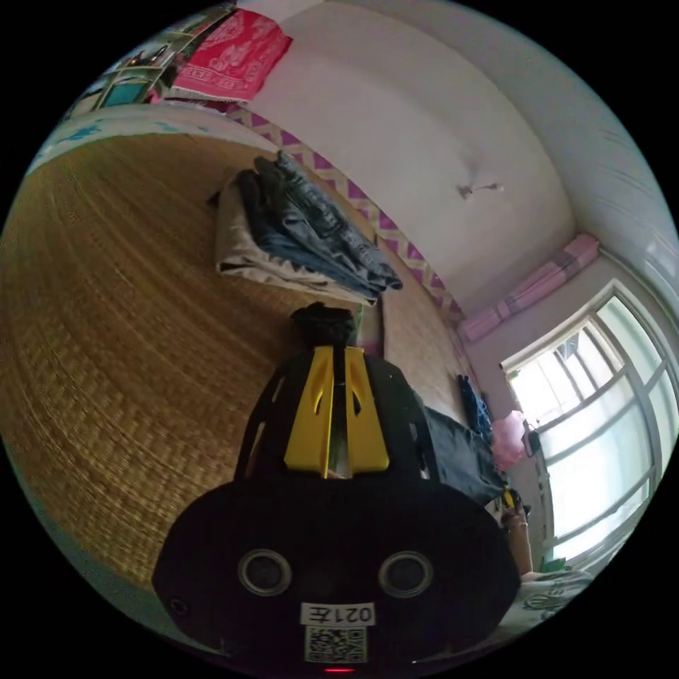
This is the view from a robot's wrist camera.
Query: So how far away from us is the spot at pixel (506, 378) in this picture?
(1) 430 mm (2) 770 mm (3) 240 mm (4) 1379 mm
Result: (4)
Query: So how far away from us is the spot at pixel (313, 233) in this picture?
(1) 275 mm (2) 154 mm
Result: (1)
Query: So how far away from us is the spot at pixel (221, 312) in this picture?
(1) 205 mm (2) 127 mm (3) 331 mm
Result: (1)
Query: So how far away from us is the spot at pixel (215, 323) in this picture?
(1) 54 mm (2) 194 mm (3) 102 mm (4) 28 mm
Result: (2)
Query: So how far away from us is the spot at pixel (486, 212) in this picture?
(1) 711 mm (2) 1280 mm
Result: (2)
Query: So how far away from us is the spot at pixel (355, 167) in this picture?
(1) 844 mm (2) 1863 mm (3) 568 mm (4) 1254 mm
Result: (4)
